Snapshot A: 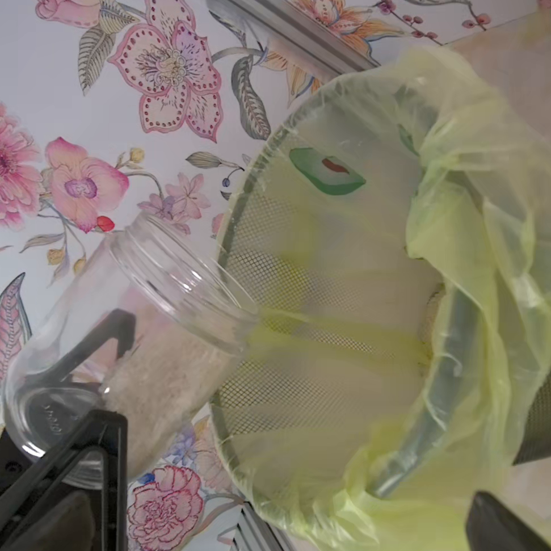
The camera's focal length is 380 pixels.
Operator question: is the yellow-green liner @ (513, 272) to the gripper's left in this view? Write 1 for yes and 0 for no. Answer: 0
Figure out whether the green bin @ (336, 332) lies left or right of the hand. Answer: It's right for the green bin @ (336, 332).
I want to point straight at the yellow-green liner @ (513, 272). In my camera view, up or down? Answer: Up, toward the yellow-green liner @ (513, 272).
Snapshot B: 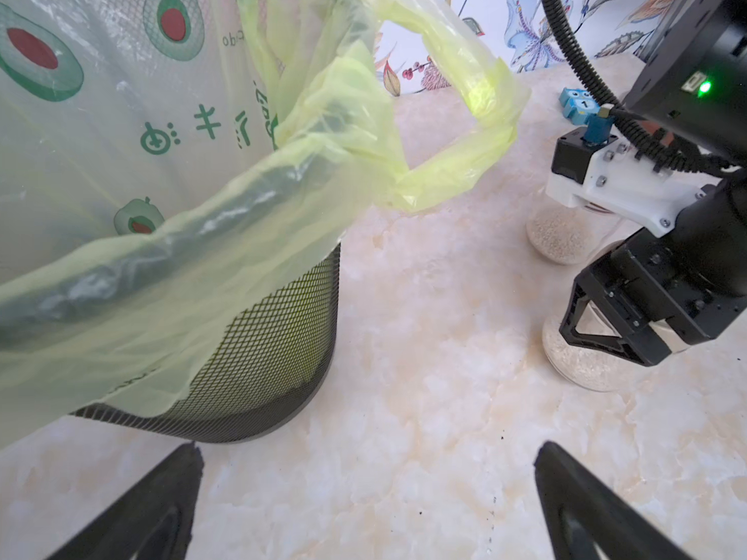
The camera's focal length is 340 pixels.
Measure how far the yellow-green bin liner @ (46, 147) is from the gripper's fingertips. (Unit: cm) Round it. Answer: Around 26 cm to the yellow-green bin liner @ (46, 147).
